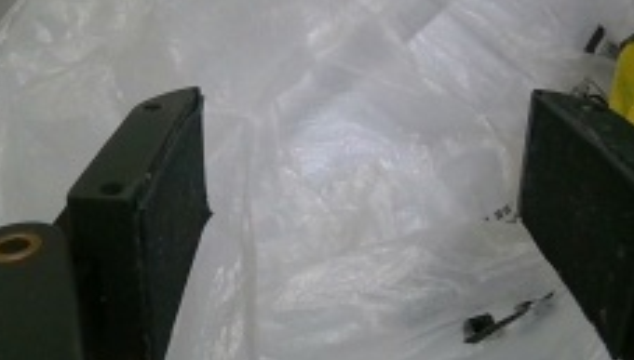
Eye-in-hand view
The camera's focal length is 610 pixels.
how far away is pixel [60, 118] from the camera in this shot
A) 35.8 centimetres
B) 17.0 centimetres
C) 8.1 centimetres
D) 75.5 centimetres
B
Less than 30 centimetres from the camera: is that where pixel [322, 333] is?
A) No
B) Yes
B
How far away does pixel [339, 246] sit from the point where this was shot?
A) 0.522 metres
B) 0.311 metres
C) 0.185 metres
C
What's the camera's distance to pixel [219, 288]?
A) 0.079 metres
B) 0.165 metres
B
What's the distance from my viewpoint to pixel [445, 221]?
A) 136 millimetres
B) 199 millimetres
B
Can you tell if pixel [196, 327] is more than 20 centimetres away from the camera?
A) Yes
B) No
B
